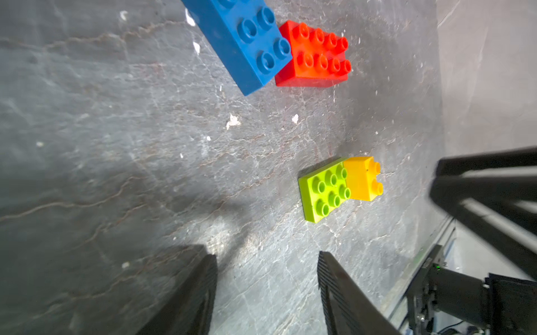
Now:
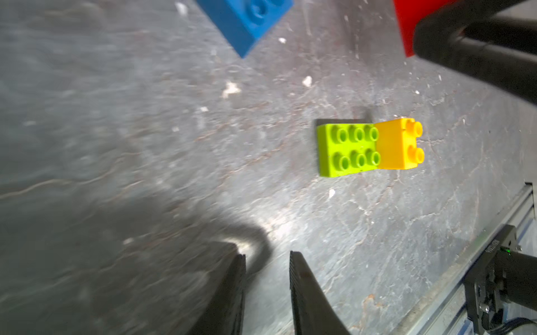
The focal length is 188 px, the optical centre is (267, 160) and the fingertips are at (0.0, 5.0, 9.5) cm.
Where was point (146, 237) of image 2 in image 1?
[144, 261]
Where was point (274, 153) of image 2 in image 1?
[265, 181]
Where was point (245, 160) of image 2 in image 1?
[240, 186]
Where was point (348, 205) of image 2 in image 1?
[322, 228]
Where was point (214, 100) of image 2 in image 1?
[217, 130]
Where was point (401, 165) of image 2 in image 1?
[367, 197]
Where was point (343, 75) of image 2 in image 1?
[322, 115]
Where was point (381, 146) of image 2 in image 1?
[350, 178]
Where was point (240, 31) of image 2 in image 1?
[250, 76]
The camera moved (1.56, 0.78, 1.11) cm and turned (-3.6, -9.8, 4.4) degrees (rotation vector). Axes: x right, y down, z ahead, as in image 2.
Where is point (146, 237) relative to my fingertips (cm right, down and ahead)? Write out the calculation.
Same point in image 1: (144, 261)
Lens distortion: small
Without the rotation = (144, 261) rotated by (3.6, 9.8, -4.4) degrees = (195, 245)
Parallax in x = 195 − 146 = 49 px
Pixels from centre = 195 − 267 = -72 px
Depth = (focal length × move right − pixels from centre × move ahead) ÷ parallax = (188 × 1.56 − (-72) × 1.11) ÷ 49 = (293.28 − (-79.92)) ÷ 49 = 373.2 ÷ 49 = 7.6 cm
Right of the camera ≈ -4.9 cm
Down from the camera ≈ 2.9 cm
Offset = (right, down, depth) − fingertips = (-4.9, 2.9, 7.6) − (0.0, 5.0, 9.5) = (-4.9, -2.1, -1.9) cm
Between the fingers? no
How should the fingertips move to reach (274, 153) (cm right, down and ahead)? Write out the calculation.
Same point in image 1: (265, 181)
Lens distortion: small
Without the rotation = (265, 181) rotated by (3.6, 9.8, -4.4) degrees = (299, 168)
Parallax in x = 299 − 274 = 25 px
Pixels from centre = 299 − 267 = 32 px
Depth = (focal length × move right − pixels from centre × move ahead) ÷ parallax = (188 × 1.56 − 32 × 1.11) ÷ 25 = (293.28 − 35.52) ÷ 25 = 257.76 ÷ 25 = 10.3 cm
Right of the camera = (x − centre x) × depth ÷ focal length = (274 − 267) × 10.3 ÷ 188 = 0.4 cm
Down from the camera = (y − centre y) × depth ÷ focal length = (153 − 160) × 10.3 ÷ 188 = -0.4 cm
Offset = (right, down, depth) − fingertips = (0.4, -0.4, 10.3) − (0.0, 5.0, 9.5) = (0.4, -5.4, 0.8) cm
Between the fingers? no
